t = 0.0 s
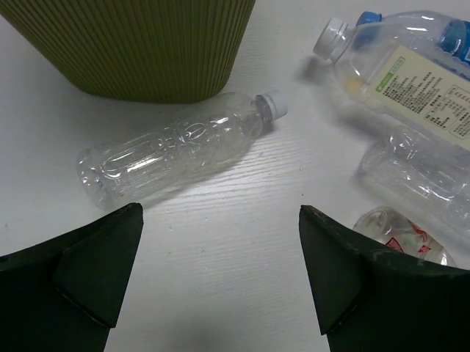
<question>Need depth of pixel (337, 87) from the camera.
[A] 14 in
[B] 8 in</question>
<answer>A</answer>
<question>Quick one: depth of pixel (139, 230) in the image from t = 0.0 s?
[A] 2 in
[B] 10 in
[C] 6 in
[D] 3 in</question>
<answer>C</answer>
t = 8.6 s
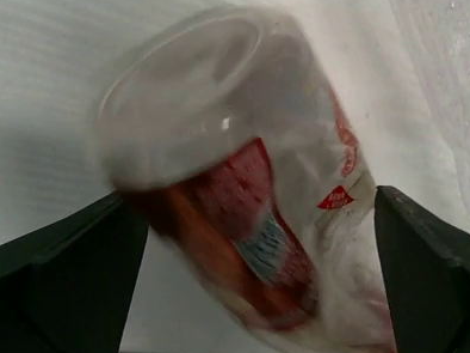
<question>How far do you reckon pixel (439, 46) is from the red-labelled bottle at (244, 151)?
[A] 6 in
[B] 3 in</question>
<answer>B</answer>
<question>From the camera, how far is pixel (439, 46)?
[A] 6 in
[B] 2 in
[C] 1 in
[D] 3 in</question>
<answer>A</answer>
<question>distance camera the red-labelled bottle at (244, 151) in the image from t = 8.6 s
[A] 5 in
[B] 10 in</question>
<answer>A</answer>
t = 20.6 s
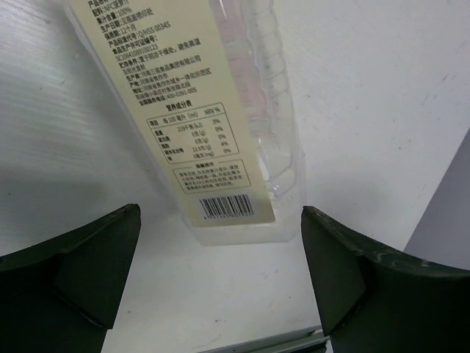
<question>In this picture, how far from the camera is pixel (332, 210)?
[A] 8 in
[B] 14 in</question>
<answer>B</answer>
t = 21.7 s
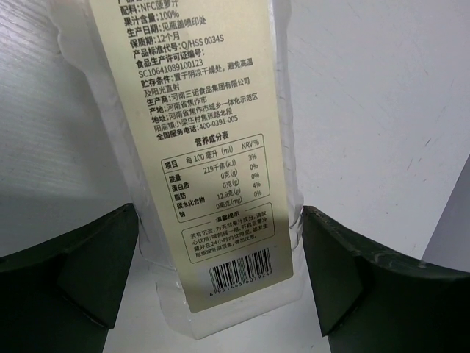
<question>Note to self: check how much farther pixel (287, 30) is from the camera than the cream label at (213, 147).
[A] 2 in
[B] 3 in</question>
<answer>B</answer>
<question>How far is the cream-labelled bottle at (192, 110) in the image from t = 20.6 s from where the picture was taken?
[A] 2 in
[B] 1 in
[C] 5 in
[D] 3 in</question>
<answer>C</answer>
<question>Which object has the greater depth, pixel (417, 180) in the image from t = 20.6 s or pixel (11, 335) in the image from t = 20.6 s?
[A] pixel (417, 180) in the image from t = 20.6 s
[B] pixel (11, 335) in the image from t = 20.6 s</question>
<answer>A</answer>
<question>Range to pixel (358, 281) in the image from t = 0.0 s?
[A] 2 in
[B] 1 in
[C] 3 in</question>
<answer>C</answer>
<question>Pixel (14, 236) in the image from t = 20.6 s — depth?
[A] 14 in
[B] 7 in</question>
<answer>B</answer>
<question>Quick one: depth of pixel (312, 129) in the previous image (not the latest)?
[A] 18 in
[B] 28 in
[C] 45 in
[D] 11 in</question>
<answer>D</answer>
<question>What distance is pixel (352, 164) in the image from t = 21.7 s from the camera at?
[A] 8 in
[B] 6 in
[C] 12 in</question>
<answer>C</answer>
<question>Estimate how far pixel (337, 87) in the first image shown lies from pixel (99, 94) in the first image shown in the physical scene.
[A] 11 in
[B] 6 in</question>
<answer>A</answer>
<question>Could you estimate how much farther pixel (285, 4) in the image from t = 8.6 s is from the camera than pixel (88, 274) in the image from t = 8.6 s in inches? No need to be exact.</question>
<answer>1 in</answer>
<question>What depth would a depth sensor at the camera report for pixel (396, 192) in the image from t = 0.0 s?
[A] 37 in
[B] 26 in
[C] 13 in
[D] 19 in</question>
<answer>C</answer>
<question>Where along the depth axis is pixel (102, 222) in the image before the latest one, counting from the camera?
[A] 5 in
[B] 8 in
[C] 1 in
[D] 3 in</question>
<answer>A</answer>
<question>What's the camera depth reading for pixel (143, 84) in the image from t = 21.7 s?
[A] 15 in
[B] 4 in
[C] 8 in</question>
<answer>B</answer>
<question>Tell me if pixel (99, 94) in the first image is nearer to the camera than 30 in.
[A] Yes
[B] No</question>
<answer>A</answer>
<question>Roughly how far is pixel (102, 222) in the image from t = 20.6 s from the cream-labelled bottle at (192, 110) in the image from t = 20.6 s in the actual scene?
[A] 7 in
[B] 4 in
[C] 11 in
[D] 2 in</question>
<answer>D</answer>
